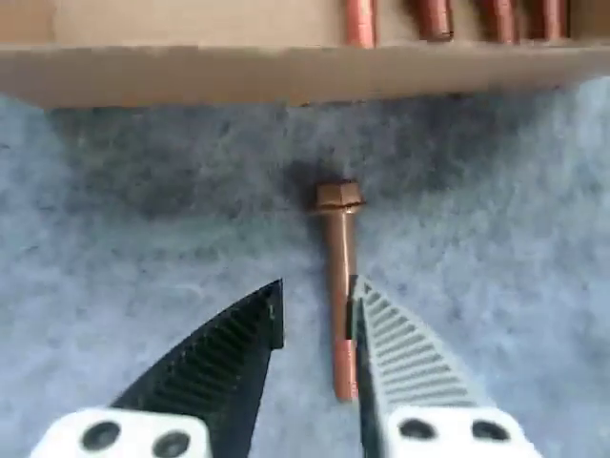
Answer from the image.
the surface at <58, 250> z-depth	13 cm.
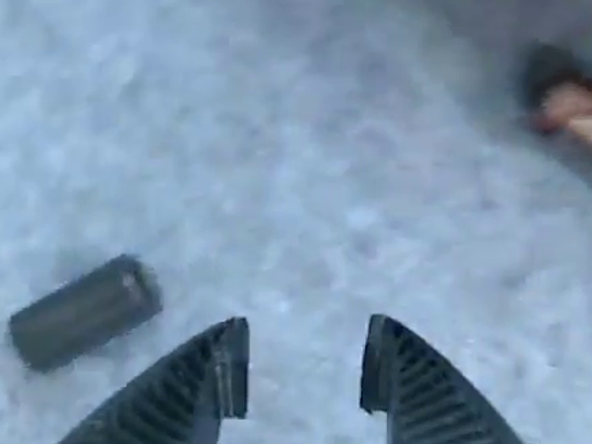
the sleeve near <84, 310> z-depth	15 cm.
